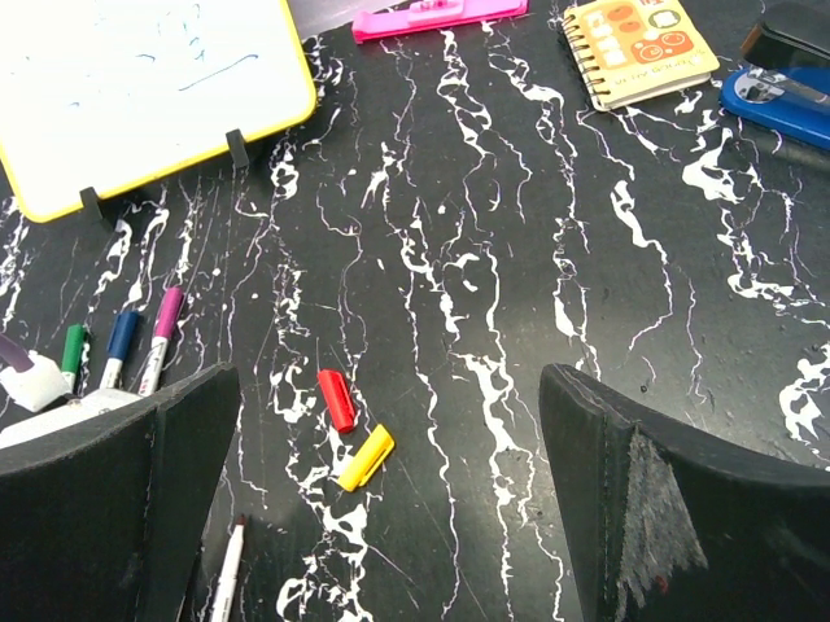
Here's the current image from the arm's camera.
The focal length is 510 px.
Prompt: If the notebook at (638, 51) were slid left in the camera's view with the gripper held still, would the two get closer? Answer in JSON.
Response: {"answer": "yes"}

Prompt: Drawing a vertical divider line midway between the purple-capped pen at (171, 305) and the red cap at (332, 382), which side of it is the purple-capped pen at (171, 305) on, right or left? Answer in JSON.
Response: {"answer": "left"}

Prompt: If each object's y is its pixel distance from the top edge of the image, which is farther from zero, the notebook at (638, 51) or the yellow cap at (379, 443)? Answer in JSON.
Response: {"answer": "the yellow cap"}

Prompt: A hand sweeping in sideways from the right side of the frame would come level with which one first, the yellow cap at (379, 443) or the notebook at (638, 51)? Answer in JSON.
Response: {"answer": "the notebook"}

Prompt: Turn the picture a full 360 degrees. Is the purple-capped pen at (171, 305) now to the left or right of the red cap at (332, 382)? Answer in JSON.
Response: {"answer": "left"}

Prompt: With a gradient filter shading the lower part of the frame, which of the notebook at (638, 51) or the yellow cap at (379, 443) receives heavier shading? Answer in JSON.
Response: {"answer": "the yellow cap"}

